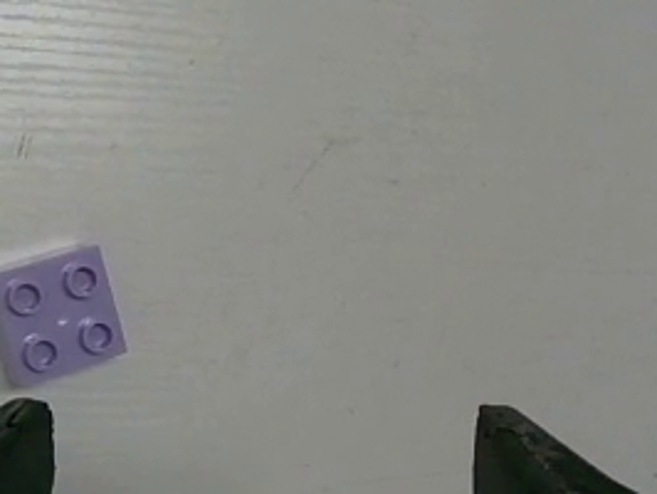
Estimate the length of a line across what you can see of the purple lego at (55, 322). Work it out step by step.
Physical size ≈ 3.2 cm
Opposite edges: (37, 258), (69, 372)
Size in pixels = √((69 − 37)² + (372 − 258)²) = 118 px
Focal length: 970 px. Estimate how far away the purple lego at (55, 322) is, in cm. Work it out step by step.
Distance = focal length × physical size ÷ size in pixels = 970 × 3.2 ÷ 118 = 26.3 cm
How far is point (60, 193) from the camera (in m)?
0.280
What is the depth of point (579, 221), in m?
0.371
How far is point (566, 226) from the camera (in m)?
0.368
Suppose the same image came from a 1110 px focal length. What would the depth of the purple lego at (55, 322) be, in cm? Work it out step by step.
Distance = focal length × physical size ÷ size in pixels = 1110 × 3.2 ÷ 118 = 30.1 cm
